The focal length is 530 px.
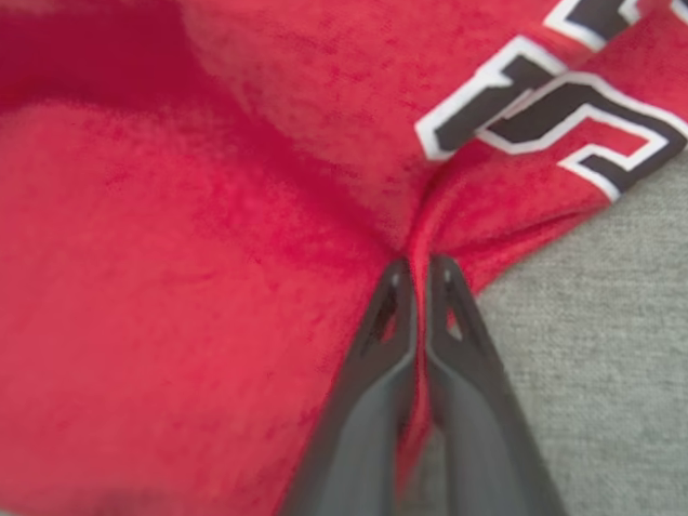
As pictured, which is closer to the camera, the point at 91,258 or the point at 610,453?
the point at 610,453

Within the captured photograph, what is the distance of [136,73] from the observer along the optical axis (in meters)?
0.10

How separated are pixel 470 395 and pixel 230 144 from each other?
0.07 m

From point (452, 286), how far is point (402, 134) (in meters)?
0.03

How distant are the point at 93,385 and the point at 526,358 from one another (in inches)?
3.11

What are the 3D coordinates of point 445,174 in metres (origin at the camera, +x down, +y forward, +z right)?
(-0.016, 0.100, 0.020)

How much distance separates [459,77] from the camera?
8.4 cm

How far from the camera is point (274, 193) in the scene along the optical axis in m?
0.11

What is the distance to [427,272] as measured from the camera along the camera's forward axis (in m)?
0.10

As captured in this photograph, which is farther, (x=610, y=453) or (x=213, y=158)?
(x=213, y=158)

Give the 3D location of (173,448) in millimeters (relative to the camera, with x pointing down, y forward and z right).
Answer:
(33, 98, -29)

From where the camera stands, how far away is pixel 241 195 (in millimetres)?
108

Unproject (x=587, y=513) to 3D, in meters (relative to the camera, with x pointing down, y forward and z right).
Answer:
(0.041, 0.082, 0.039)

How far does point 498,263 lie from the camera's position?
0.10 m

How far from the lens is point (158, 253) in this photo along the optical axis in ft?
0.35

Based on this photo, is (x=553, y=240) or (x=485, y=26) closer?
(x=485, y=26)

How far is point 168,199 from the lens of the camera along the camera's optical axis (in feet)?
0.36

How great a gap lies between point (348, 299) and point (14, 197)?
70 mm

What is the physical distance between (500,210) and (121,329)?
2.97 inches

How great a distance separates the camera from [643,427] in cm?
8.5

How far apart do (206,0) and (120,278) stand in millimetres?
54
